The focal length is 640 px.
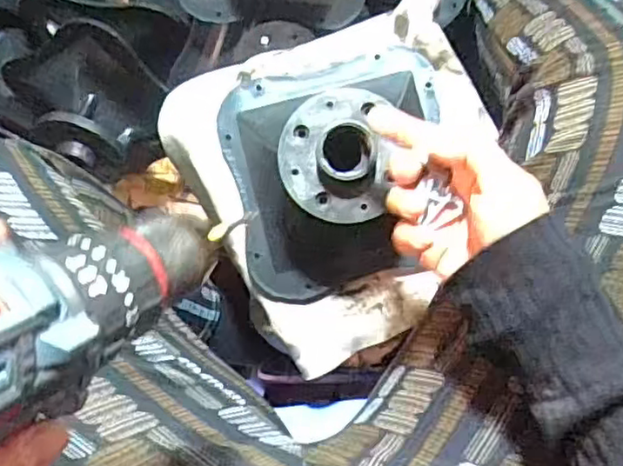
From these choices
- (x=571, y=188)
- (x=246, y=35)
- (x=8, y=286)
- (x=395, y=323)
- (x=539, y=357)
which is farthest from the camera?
(x=246, y=35)

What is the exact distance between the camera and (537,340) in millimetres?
330

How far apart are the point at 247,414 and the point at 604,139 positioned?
303 mm

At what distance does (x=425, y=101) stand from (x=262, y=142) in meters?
0.14

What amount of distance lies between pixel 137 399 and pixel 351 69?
310 mm

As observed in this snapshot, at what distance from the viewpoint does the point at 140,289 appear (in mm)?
248

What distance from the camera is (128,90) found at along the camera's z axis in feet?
2.20

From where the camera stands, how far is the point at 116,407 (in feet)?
1.36

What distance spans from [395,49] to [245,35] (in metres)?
0.16

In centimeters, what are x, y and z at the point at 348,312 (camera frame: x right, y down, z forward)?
(3.1, 6.6, 53.3)

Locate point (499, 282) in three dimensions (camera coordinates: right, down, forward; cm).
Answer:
(10.0, 2.6, 34.3)

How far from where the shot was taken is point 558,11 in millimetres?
497

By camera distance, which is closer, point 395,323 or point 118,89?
point 395,323

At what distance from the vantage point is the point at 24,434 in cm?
22.4

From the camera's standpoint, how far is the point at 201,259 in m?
0.28

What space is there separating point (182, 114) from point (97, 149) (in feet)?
0.52

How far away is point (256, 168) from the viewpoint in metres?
0.54

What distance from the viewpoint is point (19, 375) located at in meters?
0.20

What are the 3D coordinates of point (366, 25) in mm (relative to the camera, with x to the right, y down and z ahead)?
(48, -180, 560)

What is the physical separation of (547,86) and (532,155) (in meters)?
0.05

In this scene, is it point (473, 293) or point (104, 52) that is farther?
point (104, 52)

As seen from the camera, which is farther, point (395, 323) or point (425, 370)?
point (395, 323)

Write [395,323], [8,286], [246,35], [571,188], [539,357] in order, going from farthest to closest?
[246,35], [395,323], [571,188], [539,357], [8,286]
